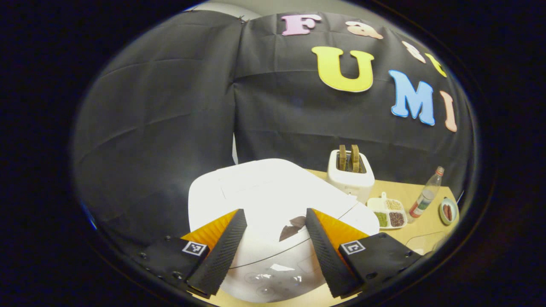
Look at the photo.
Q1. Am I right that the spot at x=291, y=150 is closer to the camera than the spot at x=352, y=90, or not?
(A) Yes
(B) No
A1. (B) No

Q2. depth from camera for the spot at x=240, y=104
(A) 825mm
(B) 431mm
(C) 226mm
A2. (A) 825mm

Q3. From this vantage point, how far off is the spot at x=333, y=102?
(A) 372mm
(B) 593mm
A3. (B) 593mm

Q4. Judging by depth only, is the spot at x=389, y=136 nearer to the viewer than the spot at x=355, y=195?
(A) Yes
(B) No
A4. (B) No

